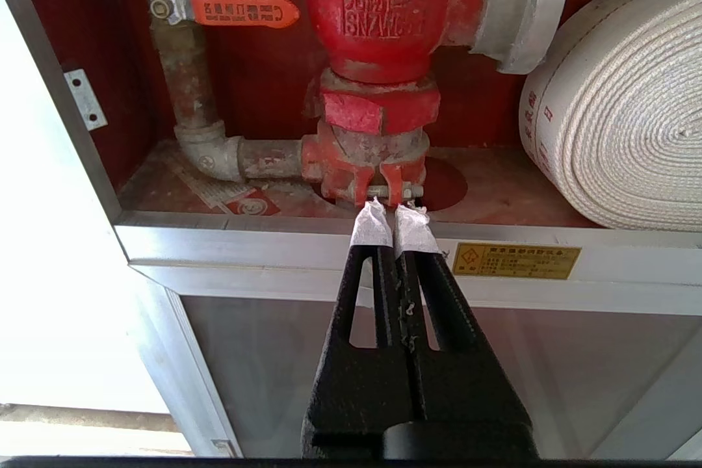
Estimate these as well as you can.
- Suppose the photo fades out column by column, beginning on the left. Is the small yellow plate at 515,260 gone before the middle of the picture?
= no
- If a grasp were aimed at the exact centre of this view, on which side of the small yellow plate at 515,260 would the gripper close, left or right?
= left
